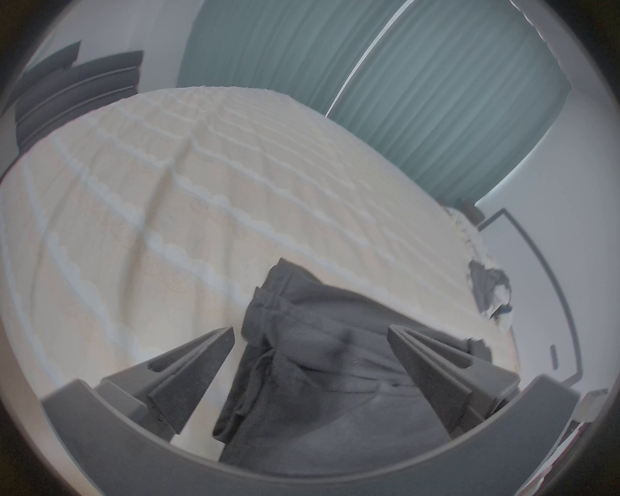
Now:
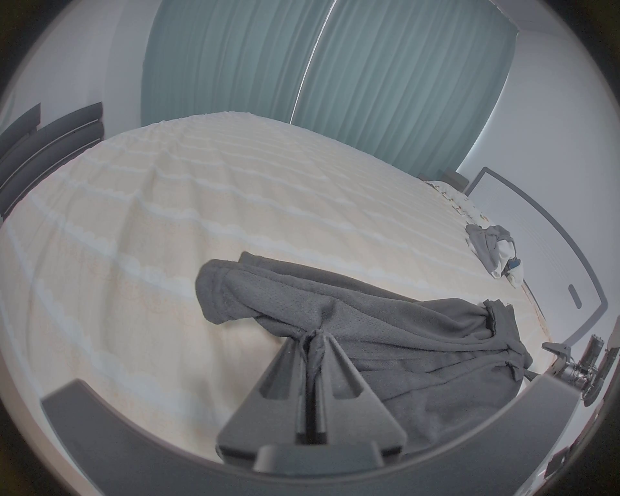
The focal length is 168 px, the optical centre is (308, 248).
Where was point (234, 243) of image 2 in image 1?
[262, 239]
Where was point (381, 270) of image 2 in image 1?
[385, 291]
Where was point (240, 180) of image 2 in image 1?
[274, 172]
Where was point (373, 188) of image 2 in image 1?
[394, 205]
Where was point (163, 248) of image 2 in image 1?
[193, 229]
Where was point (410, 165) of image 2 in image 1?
[433, 186]
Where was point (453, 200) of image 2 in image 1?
[465, 231]
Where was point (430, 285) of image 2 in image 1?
[424, 314]
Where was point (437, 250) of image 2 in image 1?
[438, 280]
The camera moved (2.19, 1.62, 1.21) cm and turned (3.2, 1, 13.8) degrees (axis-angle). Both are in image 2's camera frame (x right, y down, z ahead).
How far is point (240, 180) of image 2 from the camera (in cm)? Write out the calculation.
Match in image 1: (274, 172)
Lens distortion: too large to triangulate
Depth ≈ 23.8 cm
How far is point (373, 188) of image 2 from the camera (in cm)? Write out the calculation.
Match in image 1: (394, 205)
Lens distortion: too large to triangulate
Depth ≈ 43.3 cm
